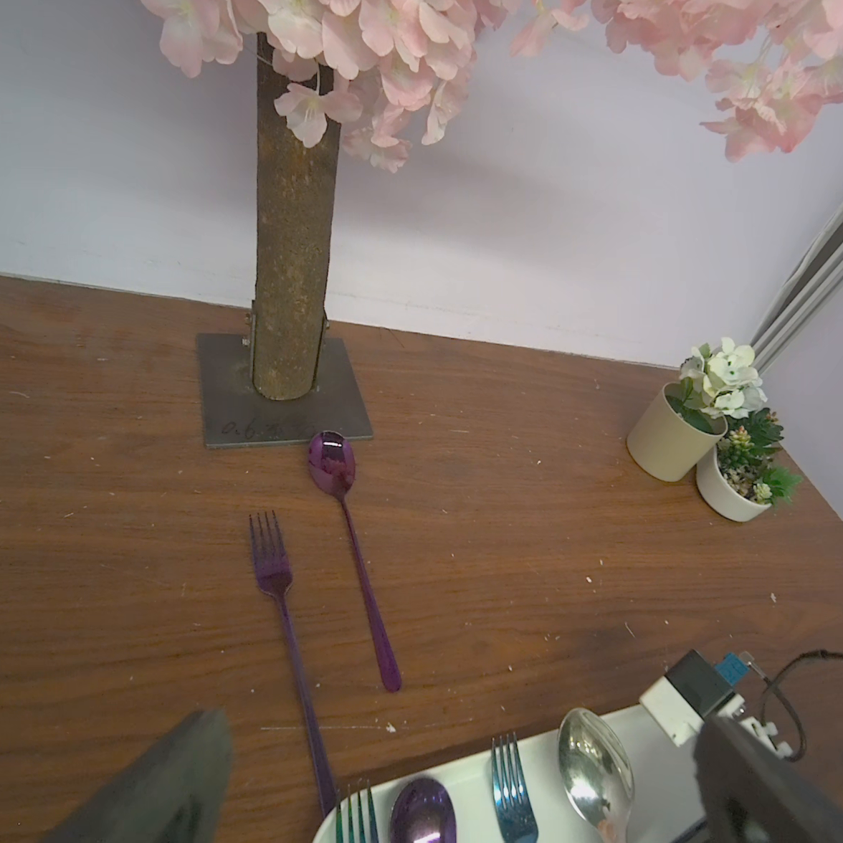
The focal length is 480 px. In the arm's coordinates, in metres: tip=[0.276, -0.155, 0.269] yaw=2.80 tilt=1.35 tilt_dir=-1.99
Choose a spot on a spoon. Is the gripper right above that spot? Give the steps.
Spoon: at (593, 760)
Spot straight below the gripper: below the picture
Offset right in the picture ≈ 0.170 m
Offset up in the picture ≈ 0.083 m
Picture right, in the arm's axes = (cos(yaw), sin(yaw)) = (cos(2.80), sin(2.80)) = (-0.942, 0.335)
Picture up, in the arm's axes = (-sin(yaw), cos(yaw)) = (-0.335, -0.942)
Move = offset right × picture right + offset up × picture up = 0.170 × (-0.942, 0.335) + 0.083 × (-0.335, -0.942) = (-0.188, -0.021) m
Target = tip + move = (0.276, -0.155) + (-0.188, -0.021) = (0.088, -0.176) m
Distance to move = √((-0.188)² + (-0.021)²) = 0.189 m
Lined up (within 0.02 m)? 0.189 ≥ 0.02, so no
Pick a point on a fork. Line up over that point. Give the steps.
Fork: at (267, 543)
Spot straight below the gripper: below the picture
Offset right in the picture ≈ -0.075 m
Offset up in the picture ≈ 0.209 m
Picture right, in the arm's axes = (cos(yaw), sin(yaw)) = (cos(2.80), sin(2.80)) = (-0.942, 0.335)
Picture up, in the arm's axes = (-sin(yaw), cos(yaw)) = (-0.335, -0.942)
Move = offset right × picture right + offset up × picture up = -0.075 × (-0.942, 0.335) + 0.209 × (-0.335, -0.942) = (0.001, -0.222) m
Target = tip + move = (0.276, -0.155) + (0.001, -0.222) = (0.277, -0.377) m
Distance to move = √(0.001² + (-0.222)²) = 0.222 m
Already lined up (within 0.02 m)? 0.222 ≥ 0.02, so no
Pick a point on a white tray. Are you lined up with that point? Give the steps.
White tray: at (669, 808)
Spot straight below the gripper: below the picture
Offset right in the picture ≈ 0.251 m
Offset up in the picture ≈ 0.073 m
Picture right, in the arm's axes = (cos(yaw), sin(yaw)) = (cos(2.80), sin(2.80)) = (-0.942, 0.335)
Picture up, in the arm's axes = (-sin(yaw), cos(yaw)) = (-0.335, -0.942)
Move = offset right × picture right + offset up × picture up = 0.251 × (-0.942, 0.335) + 0.073 × (-0.335, -0.942) = (-0.261, 0.015) m
Target = tip + move = (0.276, -0.155) + (-0.261, 0.015) = (0.015, -0.140) m
Distance to move = √((-0.261)² + 0.015²) = 0.261 m
Lined up (within 0.02 m)? 0.261 ≥ 0.02, so no
